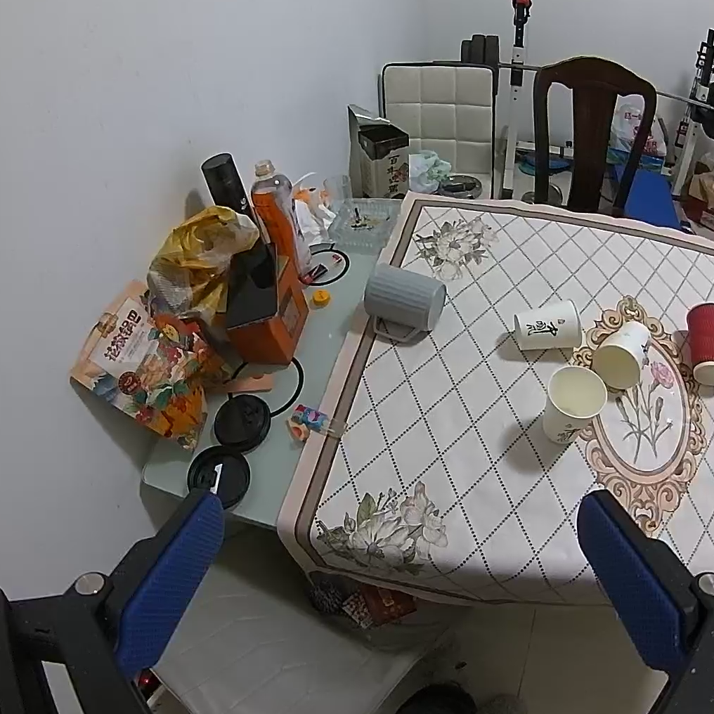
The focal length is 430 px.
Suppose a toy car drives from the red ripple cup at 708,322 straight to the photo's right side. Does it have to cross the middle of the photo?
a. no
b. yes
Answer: a. no
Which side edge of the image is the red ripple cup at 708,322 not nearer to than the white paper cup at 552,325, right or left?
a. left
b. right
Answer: a. left
